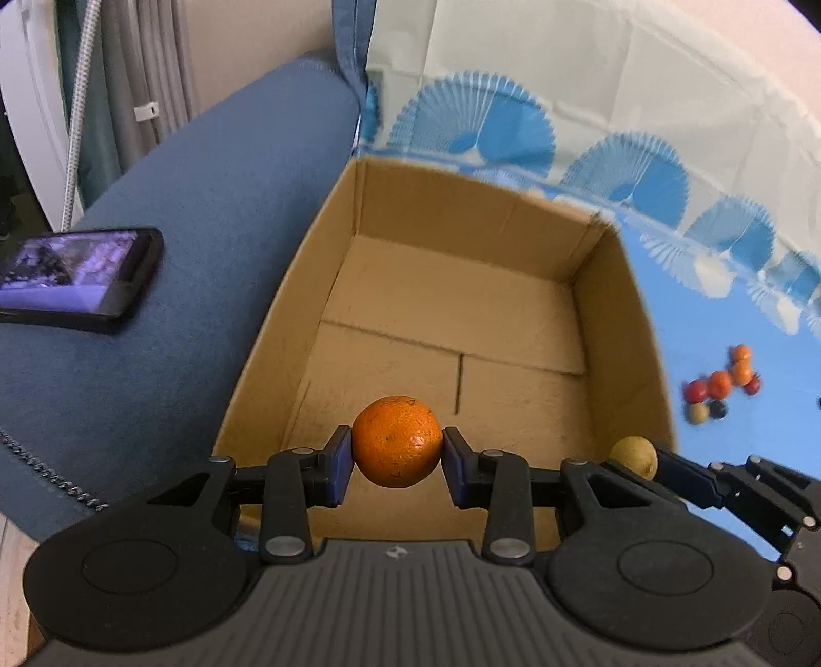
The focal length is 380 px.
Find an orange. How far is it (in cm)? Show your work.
Position in the image: (397, 434)
Opposite edges: (397, 396), (397, 487)
Span in pixels = 487 - 396 = 91 px
Actual span ≈ 3.3 cm
Depth = focal length × actual span / span in pixels = 380 × 3.3 / 91 = 13.8 cm
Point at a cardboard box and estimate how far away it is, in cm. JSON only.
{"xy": [491, 304], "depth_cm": 38.8}
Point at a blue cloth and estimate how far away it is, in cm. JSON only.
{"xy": [121, 411], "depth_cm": 16.4}
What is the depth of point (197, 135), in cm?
30.3
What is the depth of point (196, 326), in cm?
21.7
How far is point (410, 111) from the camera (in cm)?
51.0
